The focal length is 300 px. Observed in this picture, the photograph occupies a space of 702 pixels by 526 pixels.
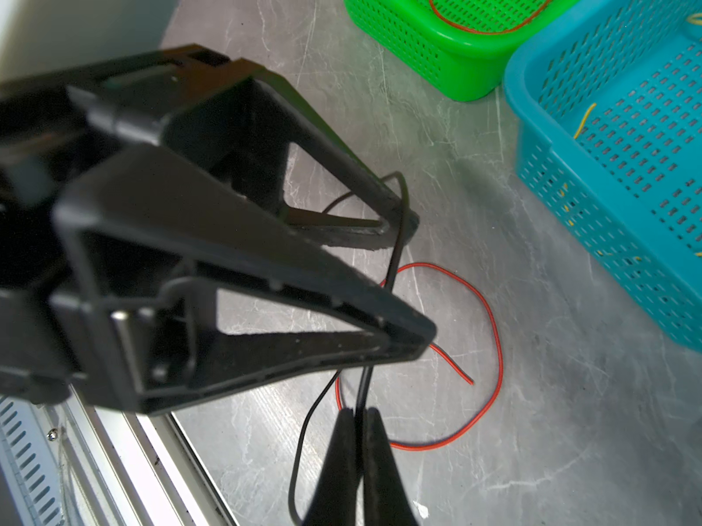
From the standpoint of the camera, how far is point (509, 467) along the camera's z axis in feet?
0.748

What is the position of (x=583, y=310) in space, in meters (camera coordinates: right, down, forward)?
(0.198, 0.037, 0.242)

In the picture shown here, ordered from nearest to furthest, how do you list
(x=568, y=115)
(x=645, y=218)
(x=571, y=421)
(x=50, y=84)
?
(x=50, y=84)
(x=645, y=218)
(x=571, y=421)
(x=568, y=115)

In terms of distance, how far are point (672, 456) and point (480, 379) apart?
14.2 cm

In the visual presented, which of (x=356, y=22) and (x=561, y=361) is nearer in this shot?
(x=561, y=361)

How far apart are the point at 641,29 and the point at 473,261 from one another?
9.00 inches

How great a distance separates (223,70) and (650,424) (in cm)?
34.5

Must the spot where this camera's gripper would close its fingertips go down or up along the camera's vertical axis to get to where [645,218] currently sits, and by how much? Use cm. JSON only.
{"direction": "up", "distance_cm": 7.1}

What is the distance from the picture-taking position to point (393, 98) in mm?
319

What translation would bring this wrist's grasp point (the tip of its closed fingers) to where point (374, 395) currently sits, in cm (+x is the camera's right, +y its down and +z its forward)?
(1.6, 5.7, 16.1)

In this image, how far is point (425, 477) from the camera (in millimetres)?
237

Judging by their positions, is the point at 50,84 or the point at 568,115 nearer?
the point at 50,84

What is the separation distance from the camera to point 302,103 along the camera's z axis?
0.364 feet

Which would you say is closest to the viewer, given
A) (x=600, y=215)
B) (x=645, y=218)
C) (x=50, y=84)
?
(x=50, y=84)

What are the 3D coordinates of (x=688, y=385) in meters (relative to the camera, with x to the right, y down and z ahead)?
(0.263, 0.089, 0.218)

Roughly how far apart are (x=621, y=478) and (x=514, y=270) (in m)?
0.162

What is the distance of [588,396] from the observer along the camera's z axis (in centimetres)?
22.8

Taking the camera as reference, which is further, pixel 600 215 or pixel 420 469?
pixel 420 469

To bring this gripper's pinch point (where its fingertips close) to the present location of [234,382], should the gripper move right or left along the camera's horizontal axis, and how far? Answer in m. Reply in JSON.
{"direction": "left", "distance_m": 0.039}

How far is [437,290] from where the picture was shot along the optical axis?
0.874 feet

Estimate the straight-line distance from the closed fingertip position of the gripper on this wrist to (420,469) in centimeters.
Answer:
18.5

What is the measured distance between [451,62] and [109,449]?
454 millimetres

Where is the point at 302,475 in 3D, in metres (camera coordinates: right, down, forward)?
(-0.040, 0.166, 0.254)

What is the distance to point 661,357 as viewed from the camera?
8.86 inches

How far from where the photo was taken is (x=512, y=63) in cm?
18.7

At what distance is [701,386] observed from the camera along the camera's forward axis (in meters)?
0.216

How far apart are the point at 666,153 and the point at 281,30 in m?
0.430
